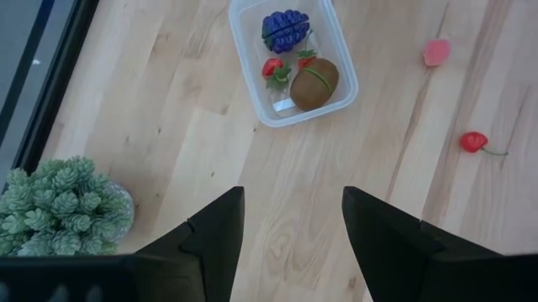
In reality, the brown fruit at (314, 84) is 6.3 cm wide.
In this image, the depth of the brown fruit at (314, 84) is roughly 31.7 cm.
